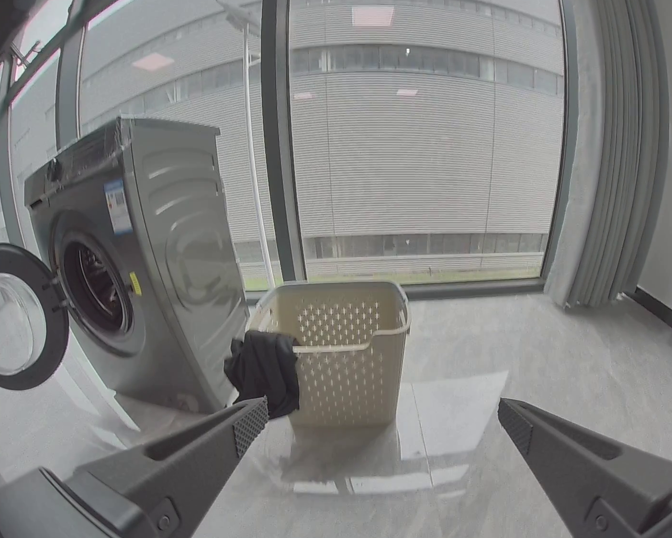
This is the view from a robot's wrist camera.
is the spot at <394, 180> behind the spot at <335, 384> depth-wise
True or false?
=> true
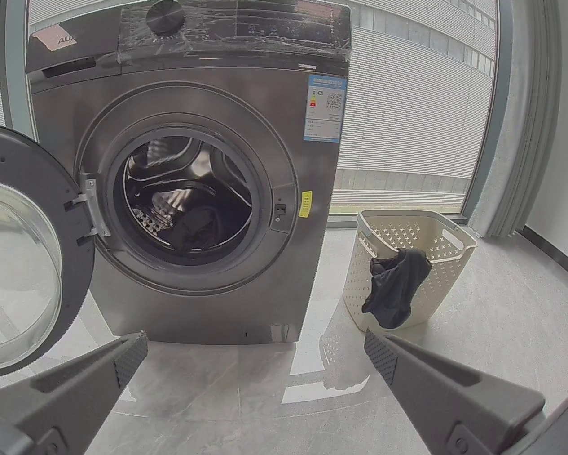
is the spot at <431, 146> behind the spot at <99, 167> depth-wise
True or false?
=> true
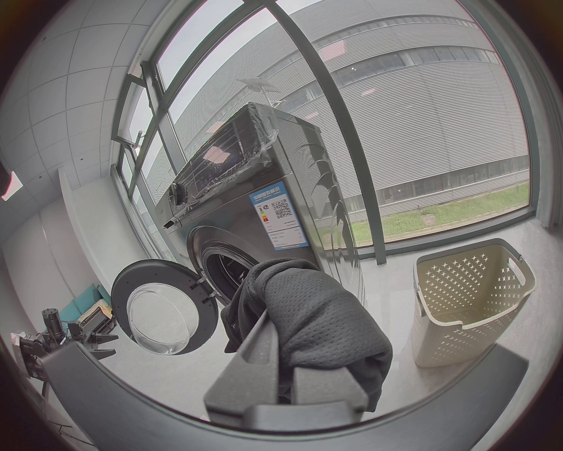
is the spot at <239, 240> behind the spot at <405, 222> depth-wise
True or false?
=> false
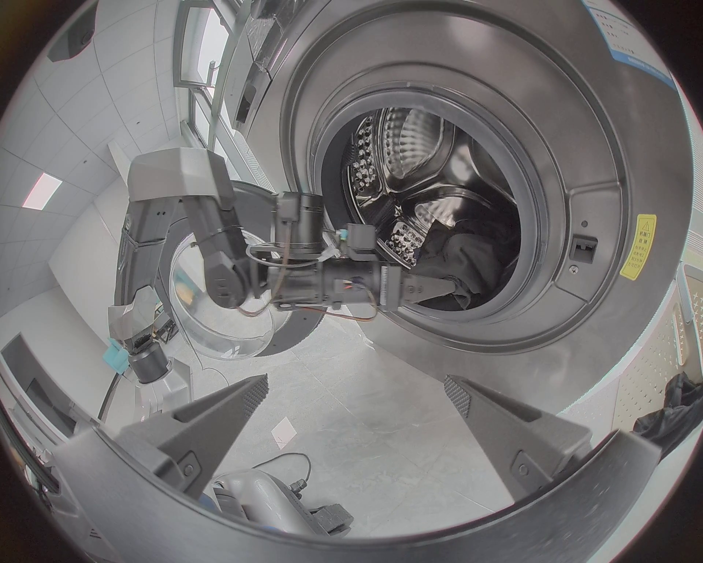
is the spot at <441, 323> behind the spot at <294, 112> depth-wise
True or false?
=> true
